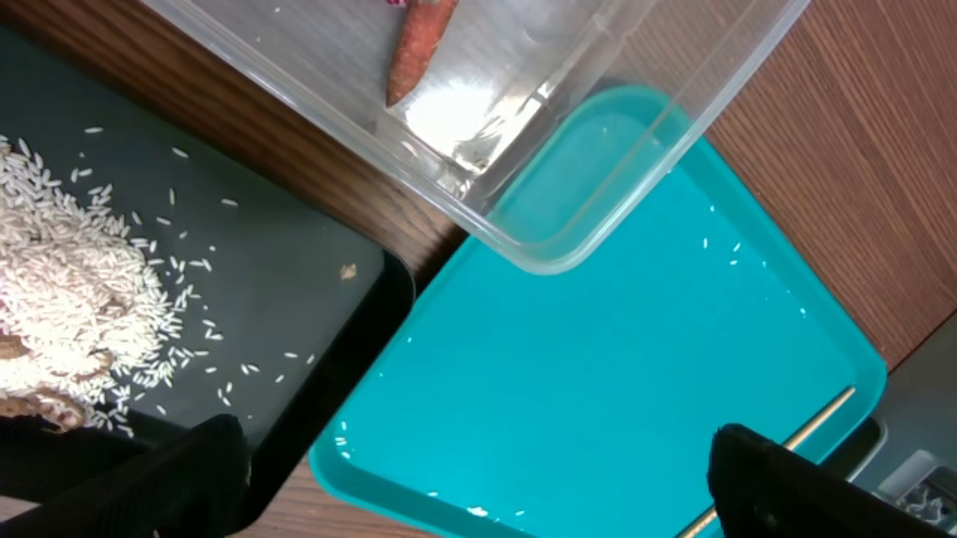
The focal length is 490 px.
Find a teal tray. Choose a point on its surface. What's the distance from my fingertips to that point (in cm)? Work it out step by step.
Where the fingertips would meet: pixel (475, 442), depth ~ 9.5 cm
Teal tray: pixel (554, 387), depth ~ 33.1 cm
Forward = object depth - fingertip depth = 33.1 - 9.5 = 23.6 cm
Right of the fingertips ~ 5.1 cm
Down from the fingertips ~ 4.6 cm
Straight-line distance = sqrt(forward**2 + right**2 + down**2) = sqrt(23.6**2 + 5.1**2 + 4.6**2) = 24.6 cm
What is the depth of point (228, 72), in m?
0.21
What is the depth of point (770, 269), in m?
0.34
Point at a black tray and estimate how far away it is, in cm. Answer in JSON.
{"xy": [287, 307], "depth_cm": 25.5}
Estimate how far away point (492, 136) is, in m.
0.25
